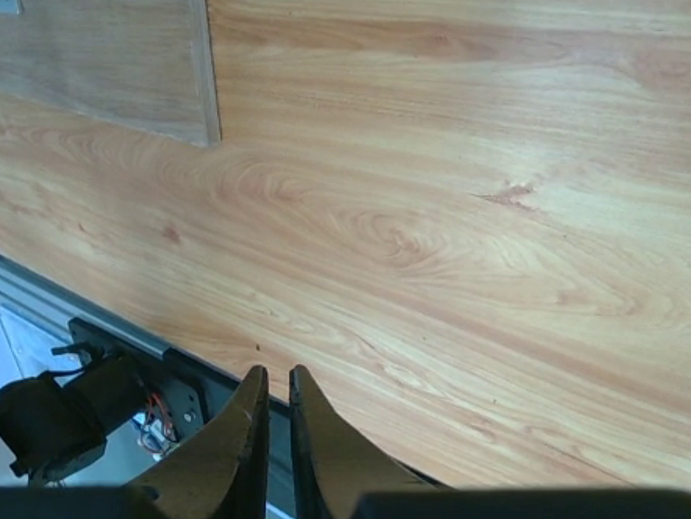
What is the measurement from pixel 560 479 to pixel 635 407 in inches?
2.71

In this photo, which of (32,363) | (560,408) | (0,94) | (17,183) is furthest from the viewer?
(32,363)

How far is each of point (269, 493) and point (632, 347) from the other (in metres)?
0.35

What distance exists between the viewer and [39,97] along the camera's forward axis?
17.62 inches

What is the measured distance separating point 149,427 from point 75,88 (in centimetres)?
34.8

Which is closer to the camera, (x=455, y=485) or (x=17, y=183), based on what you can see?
(x=455, y=485)

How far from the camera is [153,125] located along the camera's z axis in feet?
1.26

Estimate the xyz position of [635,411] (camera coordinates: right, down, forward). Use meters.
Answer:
(0.134, 0.071, 0.290)

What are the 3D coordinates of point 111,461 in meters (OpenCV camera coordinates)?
(-0.302, 0.262, 0.741)

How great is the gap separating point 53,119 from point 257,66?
238 millimetres

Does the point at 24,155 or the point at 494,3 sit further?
the point at 24,155

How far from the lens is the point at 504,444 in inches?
13.61

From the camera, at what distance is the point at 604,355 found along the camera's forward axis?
0.938ft

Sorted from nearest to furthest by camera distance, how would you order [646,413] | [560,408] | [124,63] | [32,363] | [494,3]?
[494,3] < [646,413] < [560,408] < [124,63] < [32,363]

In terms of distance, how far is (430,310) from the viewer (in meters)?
0.34

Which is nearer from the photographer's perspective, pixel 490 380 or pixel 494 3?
pixel 494 3

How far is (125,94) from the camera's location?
0.39m

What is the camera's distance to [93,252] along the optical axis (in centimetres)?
53.6

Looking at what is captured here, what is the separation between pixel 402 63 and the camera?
0.28 metres

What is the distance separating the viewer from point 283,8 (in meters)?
0.30

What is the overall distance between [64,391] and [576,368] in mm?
421

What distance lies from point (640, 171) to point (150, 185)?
31.9cm

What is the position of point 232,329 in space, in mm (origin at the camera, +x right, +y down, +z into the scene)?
(-87, 53, 457)
